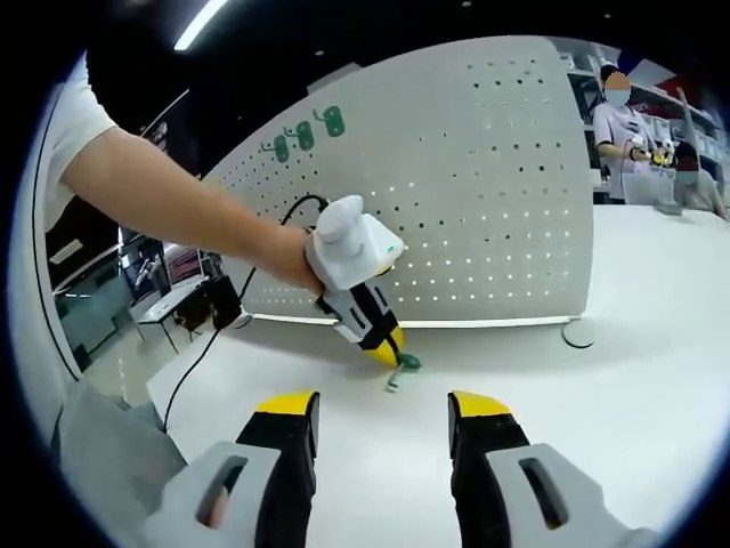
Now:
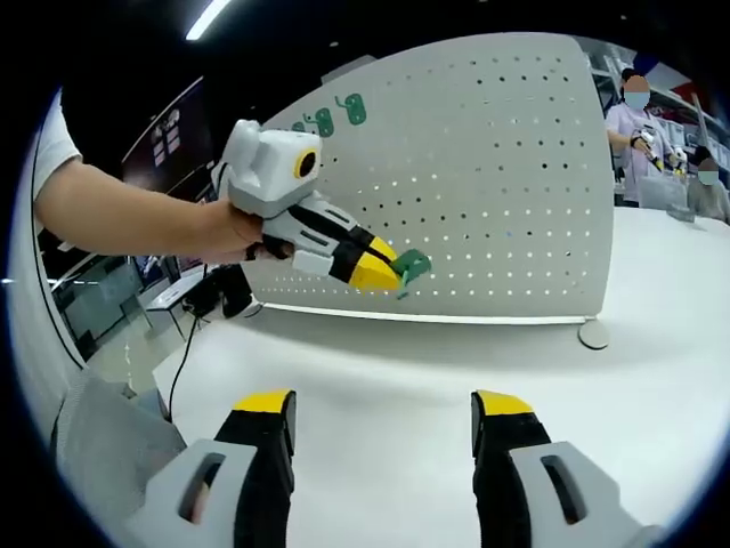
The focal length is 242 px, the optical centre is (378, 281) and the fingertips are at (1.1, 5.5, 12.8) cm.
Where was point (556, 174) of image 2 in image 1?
[533, 176]
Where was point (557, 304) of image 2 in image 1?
[540, 304]
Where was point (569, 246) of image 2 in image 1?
[549, 247]
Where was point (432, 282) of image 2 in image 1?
[414, 289]
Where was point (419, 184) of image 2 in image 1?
[396, 193]
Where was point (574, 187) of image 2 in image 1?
[551, 189]
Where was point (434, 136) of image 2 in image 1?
[409, 146]
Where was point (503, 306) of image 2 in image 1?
[486, 309]
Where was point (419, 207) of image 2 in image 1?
[397, 215]
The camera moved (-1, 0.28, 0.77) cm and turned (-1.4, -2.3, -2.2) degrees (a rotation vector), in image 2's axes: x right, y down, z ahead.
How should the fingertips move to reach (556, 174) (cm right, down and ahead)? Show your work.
Same point in image 1: (533, 176)
Lens distortion: too large to triangulate
Depth ~ 18.9 cm
Right of the camera ~ 19.1 cm
Down from the camera ~ -11.5 cm
Offset = (right, down, depth) - fingertips = (19.1, -11.5, 18.9) - (1.1, 5.5, 12.8) = (18.0, -17.0, 6.1) cm
Would closing now pinch that exact spot? no
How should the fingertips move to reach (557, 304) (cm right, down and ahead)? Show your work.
Same point in image 1: (540, 304)
Lens distortion: too large to triangulate
Depth ~ 25.4 cm
Right of the camera ~ 23.5 cm
Down from the camera ~ 3.1 cm
Offset = (right, down, depth) - fingertips = (23.5, 3.1, 25.4) - (1.1, 5.5, 12.8) = (22.4, -2.4, 12.6) cm
Would closing now pinch that exact spot? no
